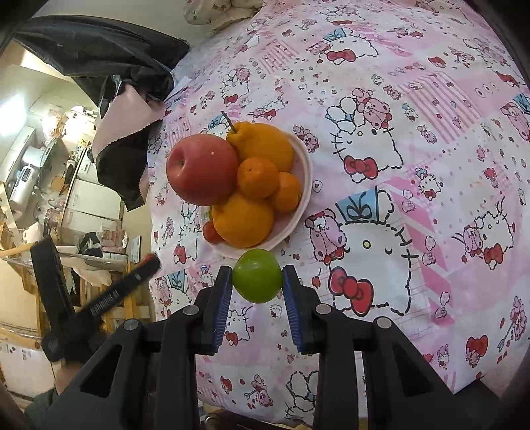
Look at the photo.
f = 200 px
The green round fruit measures 3.3 centimeters across.
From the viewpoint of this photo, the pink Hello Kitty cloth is 16.7 centimeters away.
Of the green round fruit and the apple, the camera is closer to the green round fruit.
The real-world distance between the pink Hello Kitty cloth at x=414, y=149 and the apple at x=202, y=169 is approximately 23.2 centimeters.
